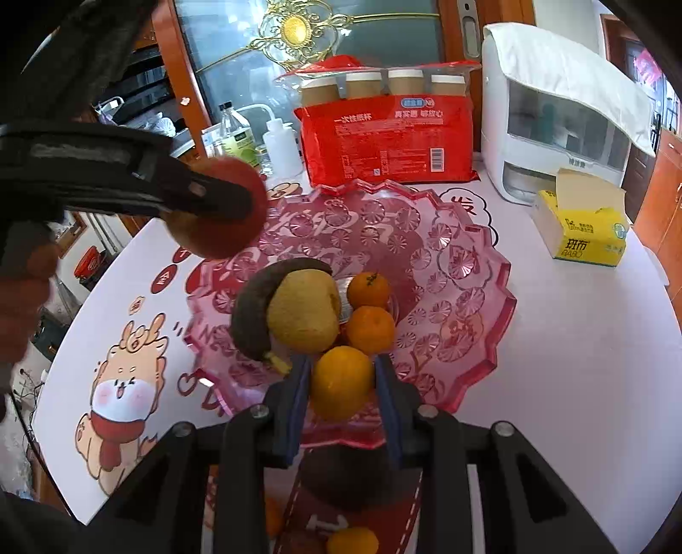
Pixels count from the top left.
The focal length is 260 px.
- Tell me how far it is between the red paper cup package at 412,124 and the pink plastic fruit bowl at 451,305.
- About 28.4 centimetres
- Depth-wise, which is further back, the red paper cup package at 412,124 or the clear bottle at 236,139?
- The clear bottle
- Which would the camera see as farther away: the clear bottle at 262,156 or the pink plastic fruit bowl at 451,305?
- The clear bottle
